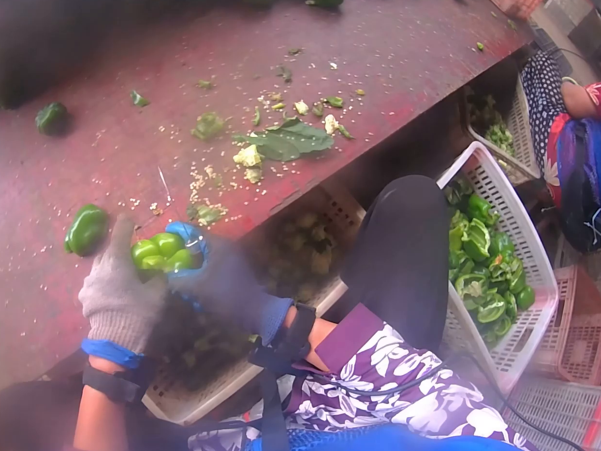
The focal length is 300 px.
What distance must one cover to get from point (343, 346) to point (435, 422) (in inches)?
4.95

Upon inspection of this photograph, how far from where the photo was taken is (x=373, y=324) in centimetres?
29.1

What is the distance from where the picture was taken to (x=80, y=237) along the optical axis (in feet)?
1.101

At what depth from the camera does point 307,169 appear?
1.425 ft

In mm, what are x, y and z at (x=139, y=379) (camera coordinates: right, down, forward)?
(-176, 177, 271)

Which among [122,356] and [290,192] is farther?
[290,192]

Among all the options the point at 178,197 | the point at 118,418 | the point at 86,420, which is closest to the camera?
the point at 86,420

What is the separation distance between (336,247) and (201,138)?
355mm

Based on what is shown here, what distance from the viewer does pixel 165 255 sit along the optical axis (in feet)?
1.007

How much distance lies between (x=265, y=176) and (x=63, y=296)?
1.169 ft

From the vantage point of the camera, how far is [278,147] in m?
0.437

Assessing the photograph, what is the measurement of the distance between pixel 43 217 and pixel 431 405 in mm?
596

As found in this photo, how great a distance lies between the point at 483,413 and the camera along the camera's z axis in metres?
0.198

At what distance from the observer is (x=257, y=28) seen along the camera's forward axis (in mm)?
514

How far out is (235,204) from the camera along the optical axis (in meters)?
0.404

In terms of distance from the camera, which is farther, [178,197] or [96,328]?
[178,197]

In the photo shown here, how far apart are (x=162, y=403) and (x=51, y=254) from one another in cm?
32.3

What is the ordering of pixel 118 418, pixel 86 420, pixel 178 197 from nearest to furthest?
pixel 86 420
pixel 118 418
pixel 178 197

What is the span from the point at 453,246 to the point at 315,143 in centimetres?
44.9

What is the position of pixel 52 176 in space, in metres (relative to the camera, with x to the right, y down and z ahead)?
(-0.410, -0.095, 0.371)

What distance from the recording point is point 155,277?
296 mm

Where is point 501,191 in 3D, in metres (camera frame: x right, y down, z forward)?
(0.529, -0.095, 0.639)
